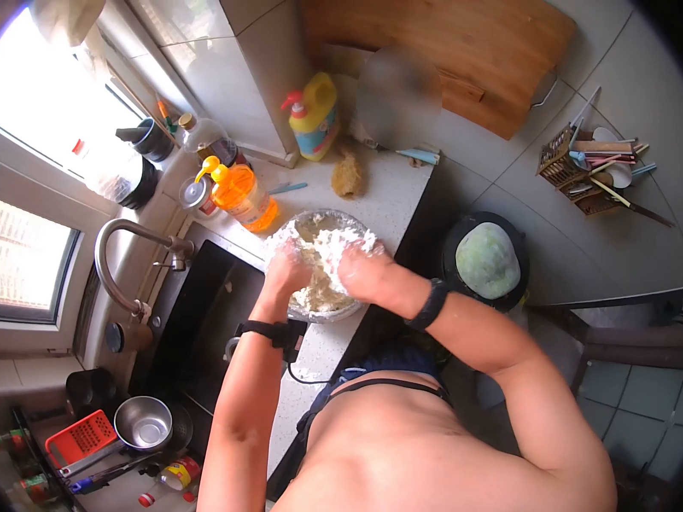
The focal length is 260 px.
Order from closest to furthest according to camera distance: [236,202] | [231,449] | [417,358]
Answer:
[231,449], [236,202], [417,358]

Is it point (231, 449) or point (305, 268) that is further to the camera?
point (305, 268)

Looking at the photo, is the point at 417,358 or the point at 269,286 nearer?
the point at 269,286

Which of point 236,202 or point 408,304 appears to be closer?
point 408,304

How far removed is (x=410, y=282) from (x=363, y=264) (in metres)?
0.064

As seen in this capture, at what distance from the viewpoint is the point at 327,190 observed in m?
0.664

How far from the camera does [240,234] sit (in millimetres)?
664

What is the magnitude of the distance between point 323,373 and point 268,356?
1.000ft

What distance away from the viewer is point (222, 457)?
0.669 feet

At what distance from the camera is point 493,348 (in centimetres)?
24.8

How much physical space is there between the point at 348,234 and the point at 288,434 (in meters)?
0.515

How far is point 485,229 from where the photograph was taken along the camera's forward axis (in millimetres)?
529

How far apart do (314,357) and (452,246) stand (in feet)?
1.461

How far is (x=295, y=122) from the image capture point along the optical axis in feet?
1.666

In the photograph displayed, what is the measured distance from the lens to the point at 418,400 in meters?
0.346

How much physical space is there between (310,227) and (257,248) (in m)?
0.171

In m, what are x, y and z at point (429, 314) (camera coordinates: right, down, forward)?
(0.102, 0.067, 0.286)

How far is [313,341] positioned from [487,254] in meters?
0.443

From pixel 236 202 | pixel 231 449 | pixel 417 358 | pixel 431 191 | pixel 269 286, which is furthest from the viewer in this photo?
pixel 431 191

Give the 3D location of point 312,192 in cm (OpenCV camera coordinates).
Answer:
(-7.4, -16.7, 66.9)

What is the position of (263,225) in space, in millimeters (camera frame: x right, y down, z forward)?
(-199, -80, 644)

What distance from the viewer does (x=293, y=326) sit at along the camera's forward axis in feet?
1.232

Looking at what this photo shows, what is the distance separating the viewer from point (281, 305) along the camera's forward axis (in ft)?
1.160
